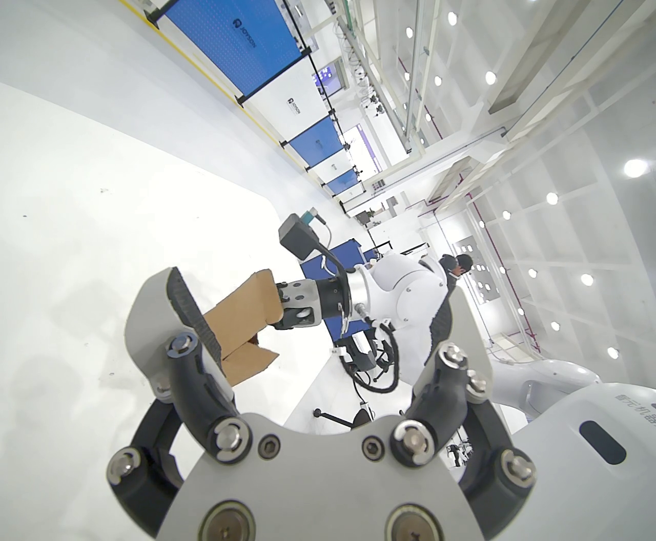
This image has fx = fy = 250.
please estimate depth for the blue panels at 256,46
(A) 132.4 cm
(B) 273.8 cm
(B)

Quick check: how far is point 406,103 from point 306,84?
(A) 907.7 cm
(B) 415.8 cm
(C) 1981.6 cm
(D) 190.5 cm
(B)

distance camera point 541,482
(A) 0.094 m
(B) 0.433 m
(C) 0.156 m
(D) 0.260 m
(D)

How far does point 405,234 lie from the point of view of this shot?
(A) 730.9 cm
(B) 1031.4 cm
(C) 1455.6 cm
(A)

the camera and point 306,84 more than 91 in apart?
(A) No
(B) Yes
(B)

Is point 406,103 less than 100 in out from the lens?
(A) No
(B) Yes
(A)

